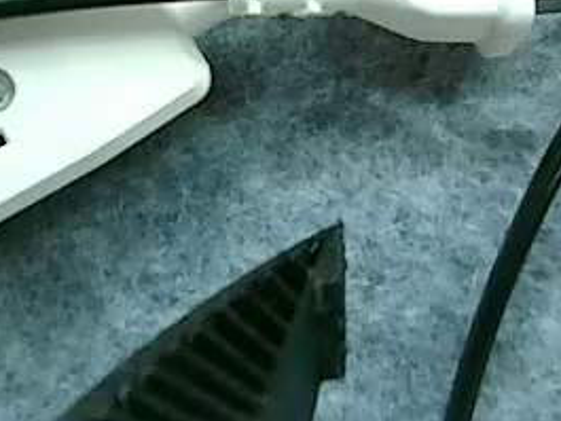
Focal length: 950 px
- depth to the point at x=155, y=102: 12 cm
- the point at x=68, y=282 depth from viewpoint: 13 cm
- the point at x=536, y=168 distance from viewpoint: 12 cm
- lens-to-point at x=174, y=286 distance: 13 cm
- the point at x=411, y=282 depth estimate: 13 cm
